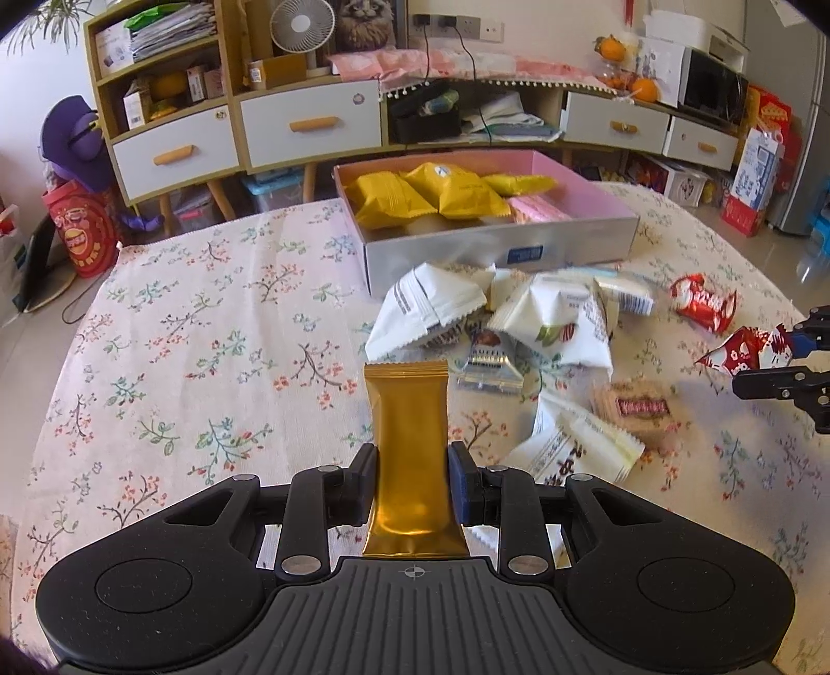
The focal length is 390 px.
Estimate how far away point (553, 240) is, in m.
0.288
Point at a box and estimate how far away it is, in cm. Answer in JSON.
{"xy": [266, 73], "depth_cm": 71.6}
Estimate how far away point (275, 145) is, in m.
0.866
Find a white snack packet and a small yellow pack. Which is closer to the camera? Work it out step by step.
White snack packet: at (428, 303), depth ≈ 22.1 cm
Small yellow pack: at (456, 190), depth ≈ 33.0 cm
Depths: 22.1 < 33.0
Closer: white snack packet
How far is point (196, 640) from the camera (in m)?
0.037
